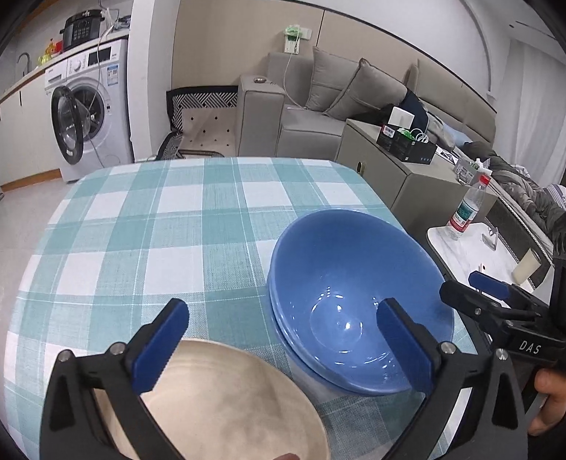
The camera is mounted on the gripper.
Prompt: Need the closer of the beige plate at column 226, row 405 and the nested blue bowls at column 358, row 306 to the camera.
(a) the beige plate (b) the nested blue bowls
Response: a

Prompt: How far is the surface at column 291, row 248 from me, looking through this camera?
(a) 183 millimeters (b) 93 millimeters
Response: a

Prompt: The surface at column 266, row 367 closer than the surface at column 352, row 288?
(a) Yes (b) No
Response: a

Prompt: Out of the surface at column 324, row 177 and the surface at column 410, row 73, which is closer in?
(a) the surface at column 410, row 73 (b) the surface at column 324, row 177
Response: b

Prompt: Taking the surface at column 145, row 363 as the closer one, how much farther is the surface at column 413, row 395?
(a) 112 millimeters (b) 164 millimeters
Response: a

